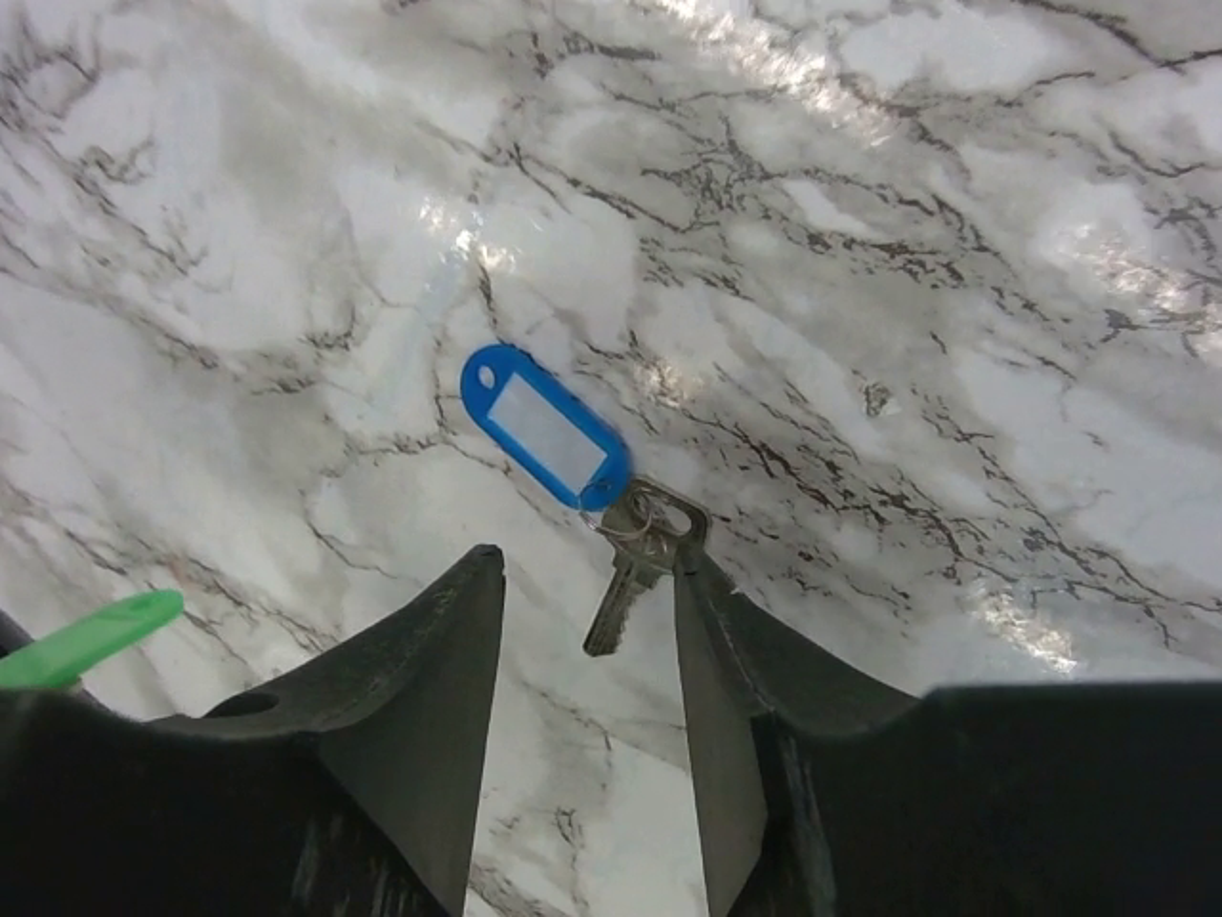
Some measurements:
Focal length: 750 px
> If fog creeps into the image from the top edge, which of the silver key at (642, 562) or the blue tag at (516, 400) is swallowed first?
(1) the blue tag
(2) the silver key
(1)
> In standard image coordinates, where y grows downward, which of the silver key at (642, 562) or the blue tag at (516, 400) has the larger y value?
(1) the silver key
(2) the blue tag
(1)
